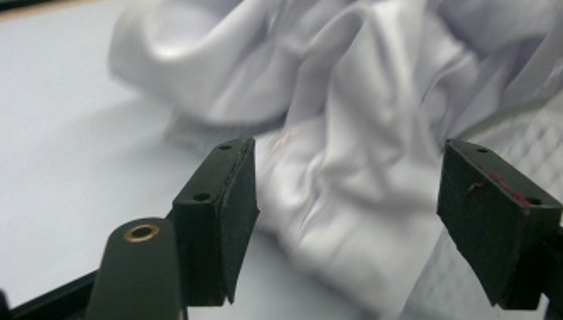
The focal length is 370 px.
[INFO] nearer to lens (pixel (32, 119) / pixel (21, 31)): Pixel (32, 119)
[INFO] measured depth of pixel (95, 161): 21.6 cm
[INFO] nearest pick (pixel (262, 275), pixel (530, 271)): Pixel (530, 271)
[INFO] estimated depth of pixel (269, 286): 16.2 cm
